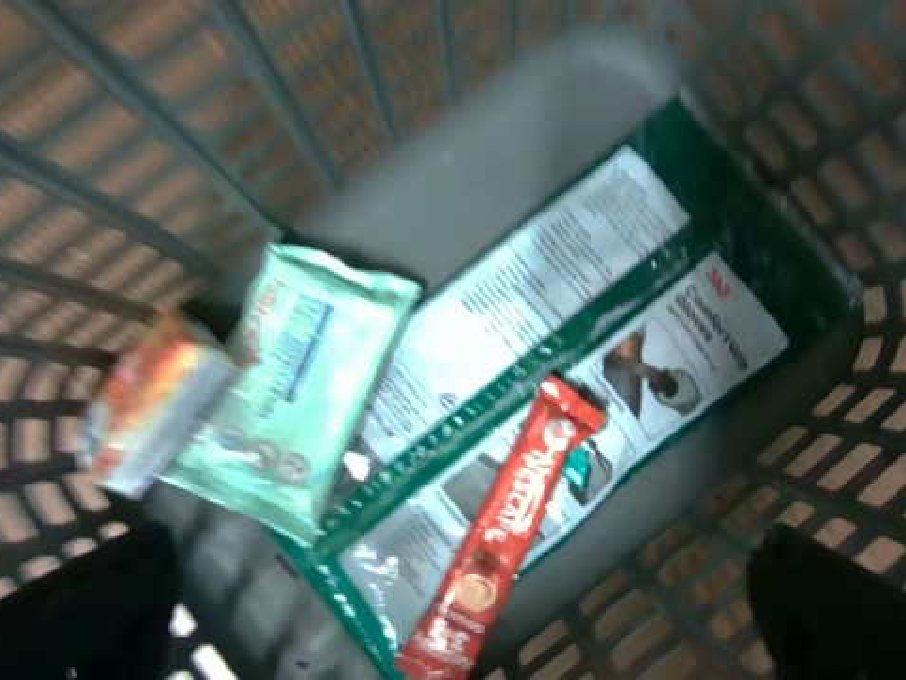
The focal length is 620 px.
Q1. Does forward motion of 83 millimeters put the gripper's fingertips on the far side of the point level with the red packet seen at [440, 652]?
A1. nope

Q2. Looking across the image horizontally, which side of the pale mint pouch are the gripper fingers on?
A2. right

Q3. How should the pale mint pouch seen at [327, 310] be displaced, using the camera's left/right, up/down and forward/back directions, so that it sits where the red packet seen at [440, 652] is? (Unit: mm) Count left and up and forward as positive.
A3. (-53, -160, -2)

